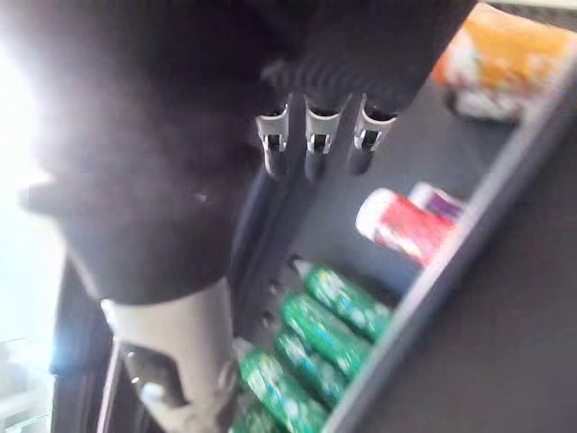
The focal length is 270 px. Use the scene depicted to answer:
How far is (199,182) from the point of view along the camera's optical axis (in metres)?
0.061

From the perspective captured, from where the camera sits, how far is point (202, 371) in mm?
92

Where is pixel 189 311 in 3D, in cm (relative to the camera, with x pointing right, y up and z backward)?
(-2.7, -2.5, -8.0)

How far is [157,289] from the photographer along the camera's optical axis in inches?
2.86

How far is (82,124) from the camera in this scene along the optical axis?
48mm

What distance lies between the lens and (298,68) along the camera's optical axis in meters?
0.062

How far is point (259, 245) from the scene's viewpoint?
0.579m

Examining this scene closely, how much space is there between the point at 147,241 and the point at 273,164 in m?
0.135

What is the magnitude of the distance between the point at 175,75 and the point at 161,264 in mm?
44

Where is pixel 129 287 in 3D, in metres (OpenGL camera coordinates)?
(-0.039, -0.016, -0.071)

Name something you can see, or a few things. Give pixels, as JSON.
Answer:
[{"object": "red canister", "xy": [403, 226]}]

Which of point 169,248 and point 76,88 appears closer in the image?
point 76,88

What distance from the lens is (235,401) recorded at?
0.121m

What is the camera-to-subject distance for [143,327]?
0.079m

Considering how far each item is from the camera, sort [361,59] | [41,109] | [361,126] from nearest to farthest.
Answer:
[41,109] → [361,59] → [361,126]

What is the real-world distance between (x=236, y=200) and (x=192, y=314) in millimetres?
37

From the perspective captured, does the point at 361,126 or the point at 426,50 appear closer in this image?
the point at 426,50
